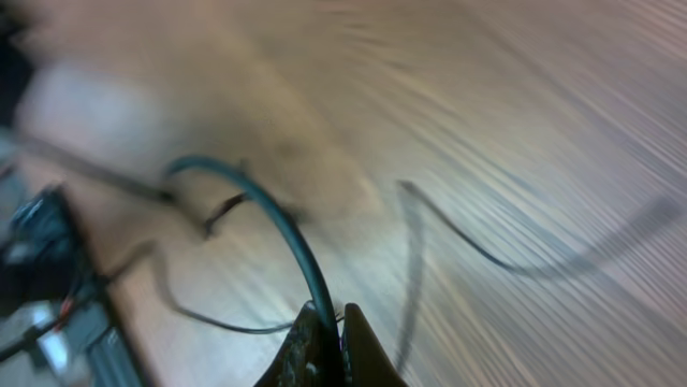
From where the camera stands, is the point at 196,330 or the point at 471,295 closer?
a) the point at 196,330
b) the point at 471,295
b) the point at 471,295
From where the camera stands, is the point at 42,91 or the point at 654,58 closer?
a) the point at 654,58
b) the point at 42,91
a) the point at 654,58
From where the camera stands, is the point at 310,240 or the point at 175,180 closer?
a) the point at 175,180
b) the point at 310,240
b) the point at 310,240
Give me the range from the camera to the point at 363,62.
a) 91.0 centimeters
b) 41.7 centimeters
b) 41.7 centimeters
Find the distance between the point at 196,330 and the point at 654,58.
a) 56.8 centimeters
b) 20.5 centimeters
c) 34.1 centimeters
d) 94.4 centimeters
a) 56.8 centimeters
